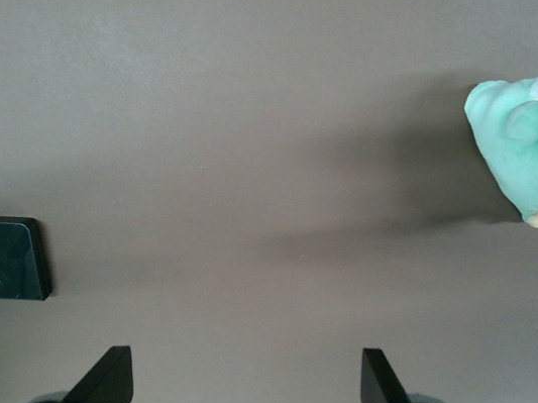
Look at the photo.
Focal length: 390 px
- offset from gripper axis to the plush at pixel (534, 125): 17.2 cm right, then 10.6 cm up
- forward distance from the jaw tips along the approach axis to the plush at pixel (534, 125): 8.8 cm
